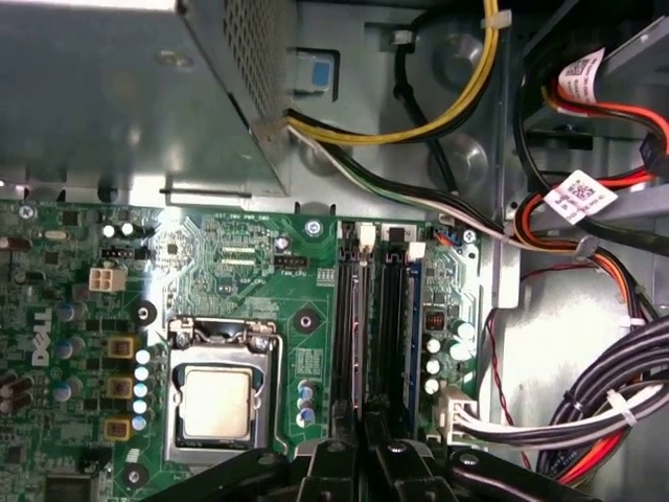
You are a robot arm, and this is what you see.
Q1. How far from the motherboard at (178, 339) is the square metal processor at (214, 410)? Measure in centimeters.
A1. 3.6

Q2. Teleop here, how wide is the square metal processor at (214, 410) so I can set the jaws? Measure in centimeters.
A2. 3.1

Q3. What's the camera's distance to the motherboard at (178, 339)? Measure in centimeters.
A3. 18.9

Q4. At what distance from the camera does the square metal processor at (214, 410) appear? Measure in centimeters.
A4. 18.6

